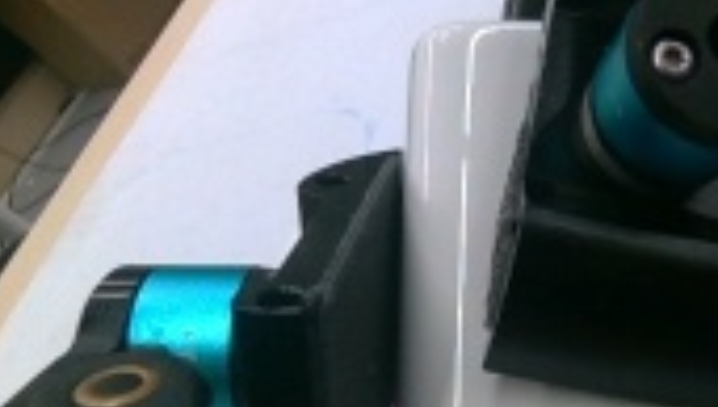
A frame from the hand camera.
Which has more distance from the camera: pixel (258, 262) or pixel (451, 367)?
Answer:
Pixel (258, 262)
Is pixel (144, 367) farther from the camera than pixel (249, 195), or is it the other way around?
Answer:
Pixel (249, 195)
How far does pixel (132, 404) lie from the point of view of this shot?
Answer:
2.8 inches
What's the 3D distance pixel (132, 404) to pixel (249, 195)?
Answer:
13.4 inches
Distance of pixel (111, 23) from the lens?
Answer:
107.3 inches
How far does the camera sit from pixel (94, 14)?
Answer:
106.2 inches
